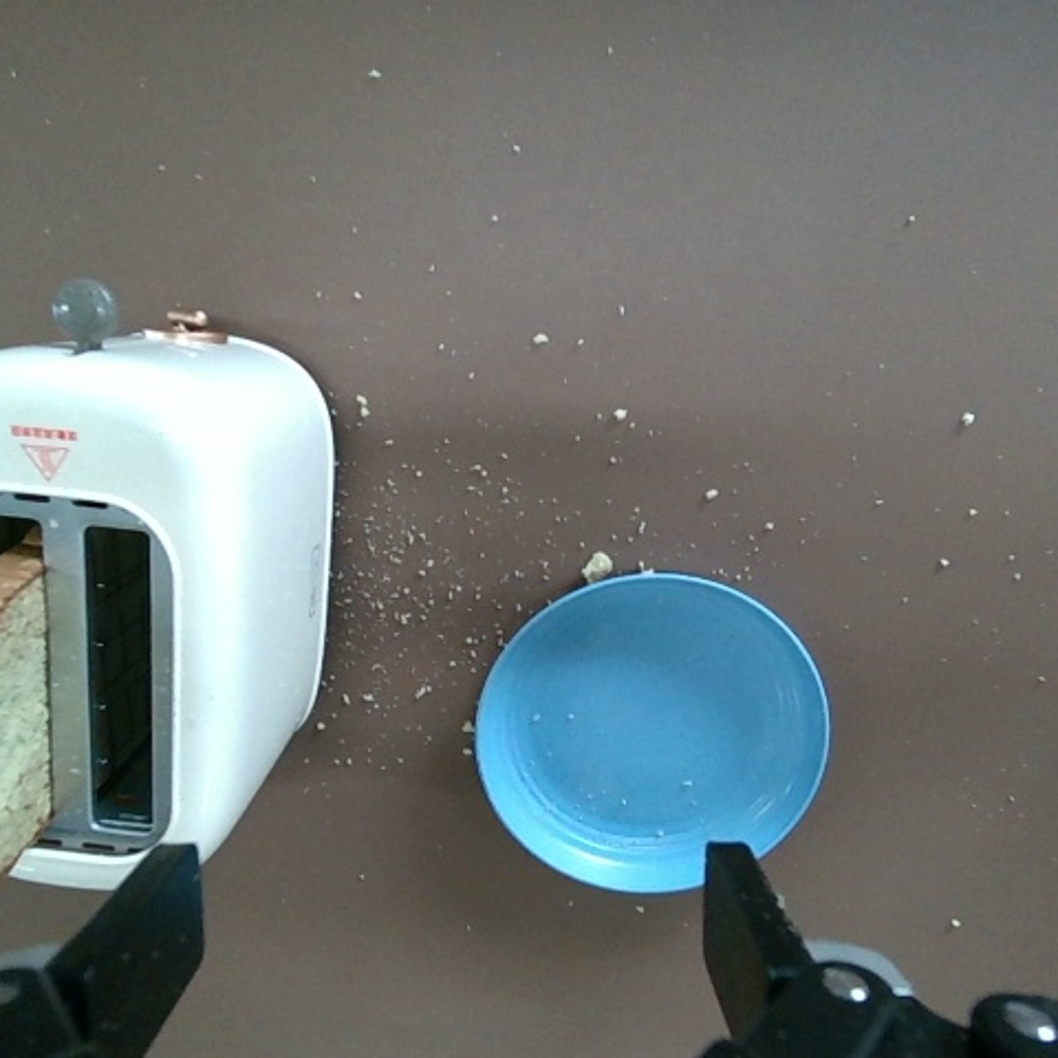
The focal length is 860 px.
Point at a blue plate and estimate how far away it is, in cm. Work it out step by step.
Position in the image: (657, 717)
Edge pixels: (494, 807), (808, 656)
Size in pixels = sqrt((808 - 494)^2 + (807 - 656)^2) = 348 px
Physical size: about 19.5 cm
Distance = focal length * physical size / size in pixels = 860 * 19.5 / 348 = 48.2 cm
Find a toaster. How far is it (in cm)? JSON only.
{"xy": [166, 461], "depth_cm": 30.2}
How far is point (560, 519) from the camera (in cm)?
46.9
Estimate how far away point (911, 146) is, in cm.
41.6
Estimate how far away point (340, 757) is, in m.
0.510
